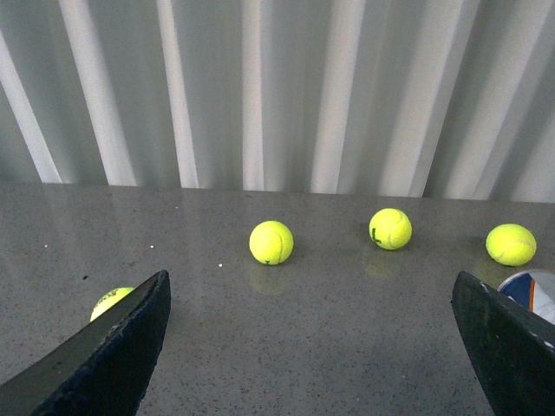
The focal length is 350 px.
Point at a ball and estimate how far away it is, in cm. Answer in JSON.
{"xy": [512, 246], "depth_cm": 53.1}
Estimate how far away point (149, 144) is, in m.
0.725
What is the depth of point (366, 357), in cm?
40.2
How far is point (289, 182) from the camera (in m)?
0.759
